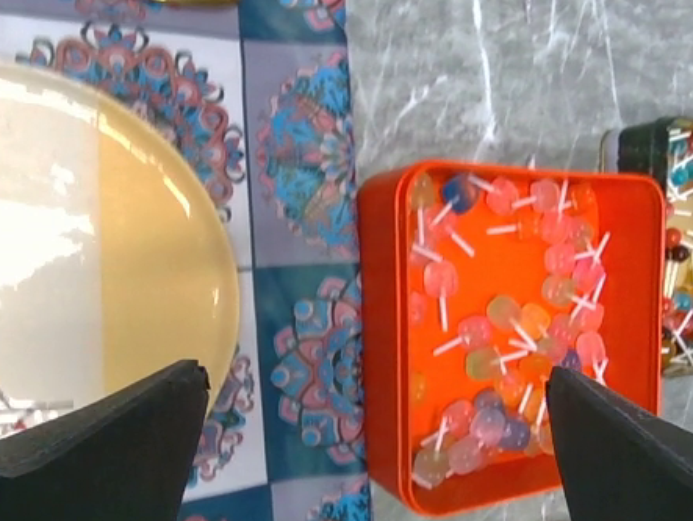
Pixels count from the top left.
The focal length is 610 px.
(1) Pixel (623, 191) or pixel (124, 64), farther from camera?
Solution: Pixel (623, 191)
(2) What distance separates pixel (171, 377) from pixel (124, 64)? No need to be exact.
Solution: 22 centimeters
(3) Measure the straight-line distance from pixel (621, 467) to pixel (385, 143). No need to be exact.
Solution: 28 centimeters
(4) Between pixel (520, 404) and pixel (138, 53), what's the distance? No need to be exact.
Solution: 29 centimeters
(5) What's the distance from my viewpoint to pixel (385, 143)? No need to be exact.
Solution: 36 centimeters
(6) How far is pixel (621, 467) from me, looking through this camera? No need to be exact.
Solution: 10 centimeters
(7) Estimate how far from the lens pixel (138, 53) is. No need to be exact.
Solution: 30 centimeters
